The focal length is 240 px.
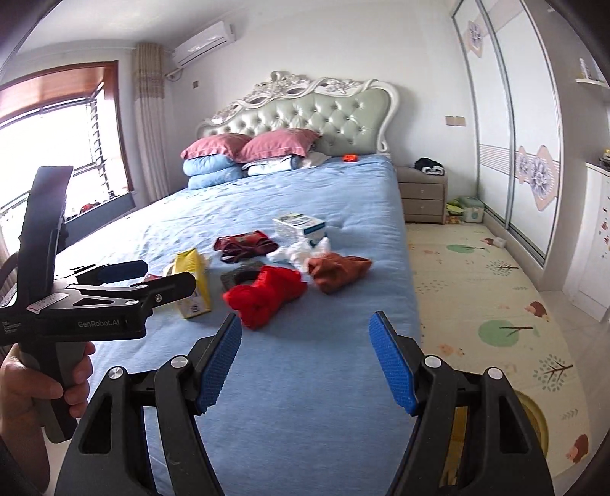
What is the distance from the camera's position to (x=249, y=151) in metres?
1.713

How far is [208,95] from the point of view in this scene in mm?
2046

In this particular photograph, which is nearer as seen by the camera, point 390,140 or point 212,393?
point 212,393

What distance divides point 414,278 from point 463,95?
5.838ft

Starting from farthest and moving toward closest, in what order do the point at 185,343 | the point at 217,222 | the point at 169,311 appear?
the point at 217,222 > the point at 169,311 > the point at 185,343

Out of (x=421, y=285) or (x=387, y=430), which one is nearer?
(x=387, y=430)

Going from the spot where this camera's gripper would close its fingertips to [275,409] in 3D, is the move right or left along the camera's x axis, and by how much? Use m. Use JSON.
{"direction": "left", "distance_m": 0.022}

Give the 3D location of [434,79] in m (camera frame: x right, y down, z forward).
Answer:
(1.154, -1.563, 1.369)

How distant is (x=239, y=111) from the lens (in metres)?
2.010

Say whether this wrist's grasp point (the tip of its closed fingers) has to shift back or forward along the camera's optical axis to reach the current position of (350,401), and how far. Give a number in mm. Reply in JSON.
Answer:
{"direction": "forward", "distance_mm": 20}

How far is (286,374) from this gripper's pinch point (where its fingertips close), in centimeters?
8.2

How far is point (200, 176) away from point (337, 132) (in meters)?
1.272

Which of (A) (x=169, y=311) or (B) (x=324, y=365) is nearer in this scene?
(B) (x=324, y=365)

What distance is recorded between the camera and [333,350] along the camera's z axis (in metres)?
0.199

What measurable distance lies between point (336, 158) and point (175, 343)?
6.132ft

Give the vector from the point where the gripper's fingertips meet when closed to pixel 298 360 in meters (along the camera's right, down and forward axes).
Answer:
(-0.005, 0.055, 0.063)

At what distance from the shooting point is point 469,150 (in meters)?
1.575

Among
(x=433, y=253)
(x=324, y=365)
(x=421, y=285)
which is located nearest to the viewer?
(x=324, y=365)

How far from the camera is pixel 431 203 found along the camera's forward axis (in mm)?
1620

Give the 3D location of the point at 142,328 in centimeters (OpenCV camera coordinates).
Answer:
(-8.6, 3.8, 9.9)

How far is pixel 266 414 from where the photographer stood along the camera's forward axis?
146mm

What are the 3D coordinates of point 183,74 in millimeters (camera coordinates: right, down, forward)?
(-1510, -2284, 1983)

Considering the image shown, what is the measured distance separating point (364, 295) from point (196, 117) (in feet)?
9.519

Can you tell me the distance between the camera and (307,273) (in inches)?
12.99

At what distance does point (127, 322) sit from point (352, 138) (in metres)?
2.066

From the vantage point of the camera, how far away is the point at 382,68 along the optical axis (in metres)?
1.490

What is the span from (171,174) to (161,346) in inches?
108.14
